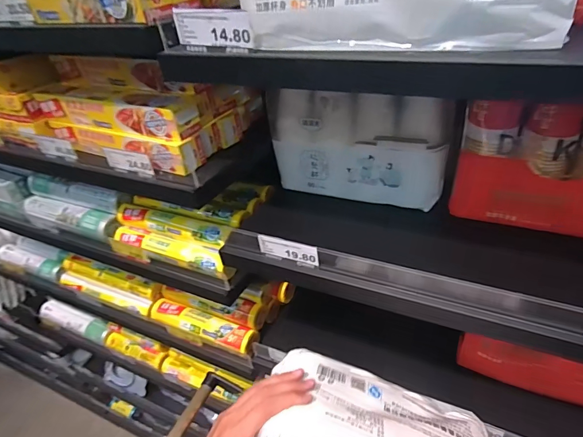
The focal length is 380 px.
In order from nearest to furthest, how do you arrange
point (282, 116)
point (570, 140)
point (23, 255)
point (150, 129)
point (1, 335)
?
point (570, 140) → point (150, 129) → point (282, 116) → point (23, 255) → point (1, 335)

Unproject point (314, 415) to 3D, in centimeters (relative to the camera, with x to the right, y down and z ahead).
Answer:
(2.4, 20.3, 38.6)

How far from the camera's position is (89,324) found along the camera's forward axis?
1166mm

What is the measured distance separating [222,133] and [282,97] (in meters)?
0.11

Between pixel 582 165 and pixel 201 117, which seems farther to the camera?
pixel 201 117

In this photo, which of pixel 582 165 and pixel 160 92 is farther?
pixel 160 92

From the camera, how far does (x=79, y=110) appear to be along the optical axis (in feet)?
2.05

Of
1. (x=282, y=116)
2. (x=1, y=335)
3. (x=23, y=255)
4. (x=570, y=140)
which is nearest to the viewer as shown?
(x=570, y=140)

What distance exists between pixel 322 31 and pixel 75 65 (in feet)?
1.60

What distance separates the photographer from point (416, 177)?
567 millimetres

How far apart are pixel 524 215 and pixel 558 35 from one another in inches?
12.67

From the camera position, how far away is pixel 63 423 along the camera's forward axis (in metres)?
1.66

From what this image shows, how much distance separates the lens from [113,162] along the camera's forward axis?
1.960ft

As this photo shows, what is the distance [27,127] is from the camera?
26.46 inches

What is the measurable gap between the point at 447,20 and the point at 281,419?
0.39m

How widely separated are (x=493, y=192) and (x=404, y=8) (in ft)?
1.15

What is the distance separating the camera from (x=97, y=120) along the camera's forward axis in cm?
61.7

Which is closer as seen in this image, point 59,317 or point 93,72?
point 93,72

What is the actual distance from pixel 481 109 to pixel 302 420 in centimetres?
43.2

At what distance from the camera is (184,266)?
667 millimetres

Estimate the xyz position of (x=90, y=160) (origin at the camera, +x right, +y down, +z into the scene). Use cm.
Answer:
(-31.9, -9.2, 63.5)

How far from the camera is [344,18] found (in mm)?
334

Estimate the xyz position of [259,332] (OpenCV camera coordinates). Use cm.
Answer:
(-6.6, 24.2, 80.2)
